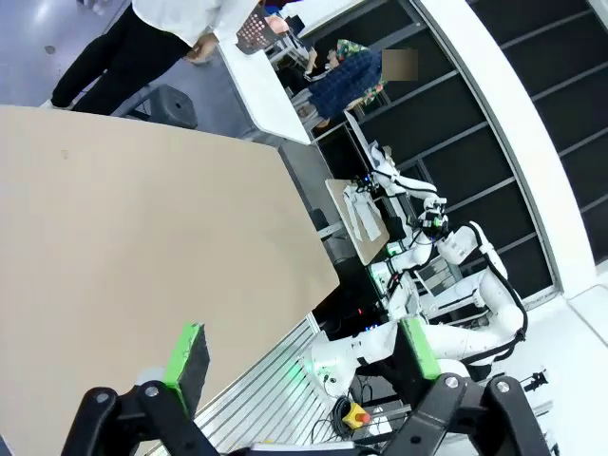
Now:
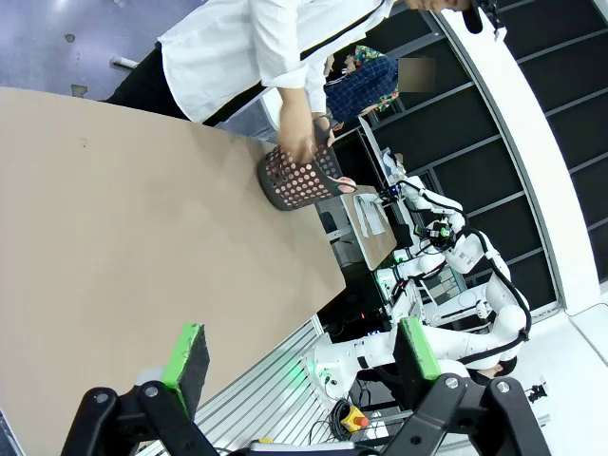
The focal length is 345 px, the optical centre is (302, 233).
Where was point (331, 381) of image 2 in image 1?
[330, 379]
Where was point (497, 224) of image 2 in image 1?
[489, 211]
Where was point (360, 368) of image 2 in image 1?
[359, 365]
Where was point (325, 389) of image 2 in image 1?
[324, 388]
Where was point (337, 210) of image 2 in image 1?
[328, 206]
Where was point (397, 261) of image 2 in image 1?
[391, 254]
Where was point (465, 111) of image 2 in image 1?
[451, 100]
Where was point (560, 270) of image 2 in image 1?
[554, 254]
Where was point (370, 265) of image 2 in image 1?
[364, 260]
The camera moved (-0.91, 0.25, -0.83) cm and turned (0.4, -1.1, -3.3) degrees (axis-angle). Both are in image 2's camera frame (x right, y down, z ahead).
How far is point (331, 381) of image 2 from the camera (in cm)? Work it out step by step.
Match in image 1: (330, 379)
Lens distortion: too large to triangulate
Estimated depth ~ 112.3 cm
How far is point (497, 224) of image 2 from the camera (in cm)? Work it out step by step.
Match in image 1: (489, 211)
Lens distortion: too large to triangulate
Estimated depth ~ 405.7 cm
